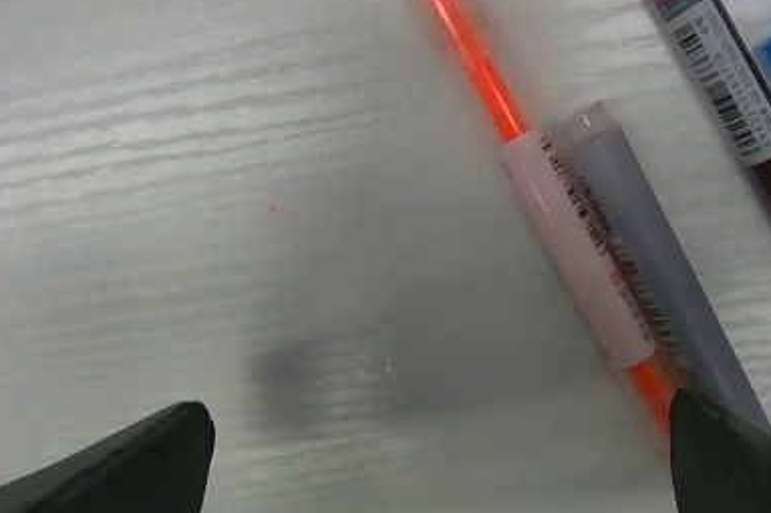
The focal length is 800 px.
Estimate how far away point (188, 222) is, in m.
0.15
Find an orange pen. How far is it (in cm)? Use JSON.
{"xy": [570, 236], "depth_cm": 14.8}
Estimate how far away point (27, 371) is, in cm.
16.1
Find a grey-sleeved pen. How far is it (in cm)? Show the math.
Pixel: (592, 141)
Endpoints: (634, 291), (689, 263)
Size in the image = √((689 − 634)² + (291 − 263)²) = 62 px
Actual size ≈ 1.1 cm
Distance = focal length × actual size / size in the image = 800 × 1.1 / 62 = 14.2 cm
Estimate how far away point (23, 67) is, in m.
0.14
